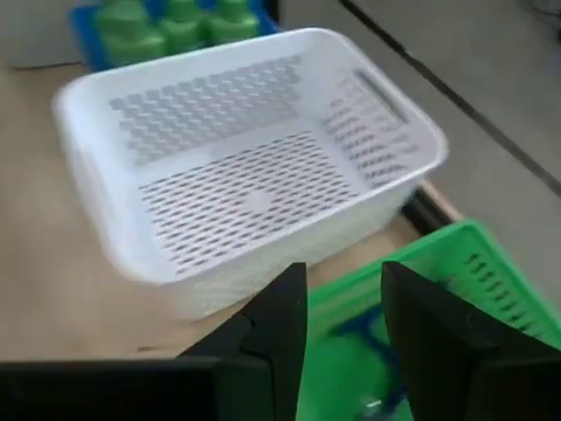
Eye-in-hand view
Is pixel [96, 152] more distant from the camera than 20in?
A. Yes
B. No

B.

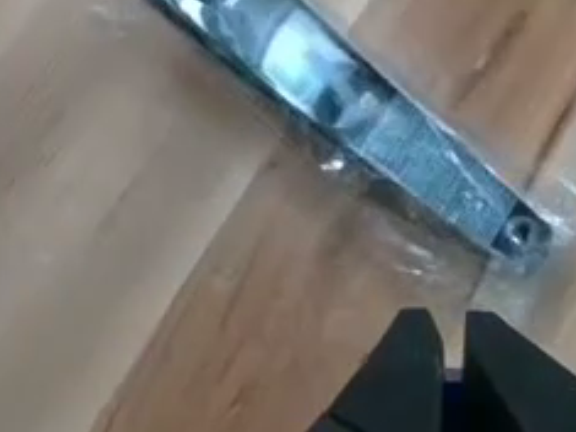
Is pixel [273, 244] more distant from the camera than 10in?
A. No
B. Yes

A.

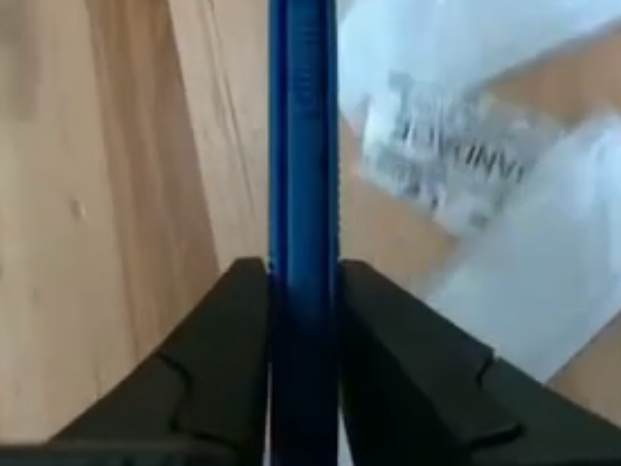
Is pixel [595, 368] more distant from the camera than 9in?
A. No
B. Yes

A.

